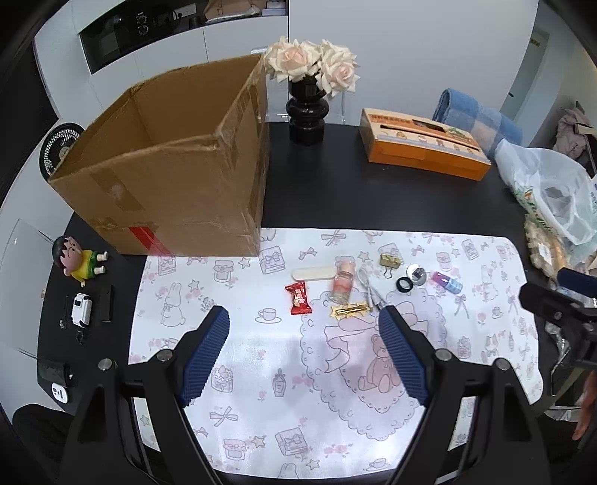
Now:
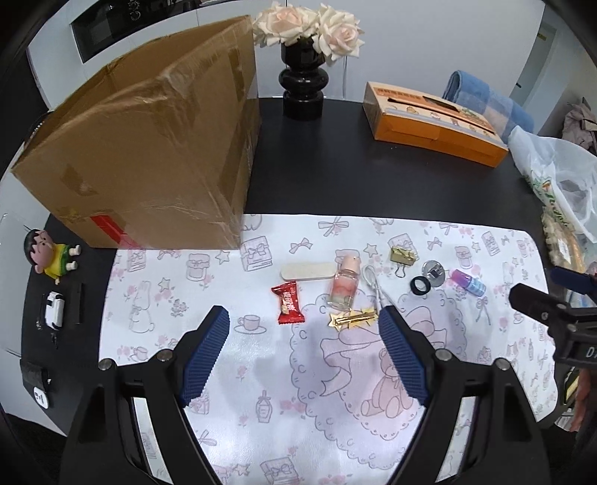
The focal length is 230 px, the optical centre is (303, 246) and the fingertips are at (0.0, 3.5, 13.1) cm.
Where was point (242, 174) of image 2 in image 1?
[260, 196]
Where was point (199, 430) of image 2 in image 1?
[223, 408]
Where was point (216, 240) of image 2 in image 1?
[240, 249]
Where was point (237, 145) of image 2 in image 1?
[258, 173]
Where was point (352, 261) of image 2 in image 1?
[349, 265]
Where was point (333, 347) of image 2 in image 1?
[334, 333]
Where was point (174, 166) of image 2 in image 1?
[217, 194]
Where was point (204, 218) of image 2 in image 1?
[234, 231]
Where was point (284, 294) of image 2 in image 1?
[295, 291]
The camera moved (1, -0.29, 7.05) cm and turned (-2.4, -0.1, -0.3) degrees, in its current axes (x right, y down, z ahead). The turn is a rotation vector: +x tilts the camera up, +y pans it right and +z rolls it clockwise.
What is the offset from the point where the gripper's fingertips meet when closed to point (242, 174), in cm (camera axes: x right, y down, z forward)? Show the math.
Same point in image 1: (260, 196)
Lens distortion: too large to triangulate
Depth by eye: about 26.6 cm
Right of the camera: about -7.5 cm
Down from the camera: about -8.9 cm
Offset = (right, down, depth) - fingertips = (-7.5, -8.9, 26.6) - (0.0, 3.5, 13.1) = (-7.5, -12.4, 13.5) cm
Would closing now pinch that exact spot? no
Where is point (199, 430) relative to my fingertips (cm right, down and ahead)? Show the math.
Same point in image 1: (223, 408)
Lens distortion: too large to triangulate
Depth by eye: about 17.5 cm
Right of the camera: about -11.7 cm
Down from the camera: about 20.6 cm
Offset = (right, down, depth) - fingertips = (-11.7, 20.6, 17.5) - (0.0, 3.5, 13.1) = (-11.7, 17.1, 4.4) cm
Would closing now pinch that exact spot? no
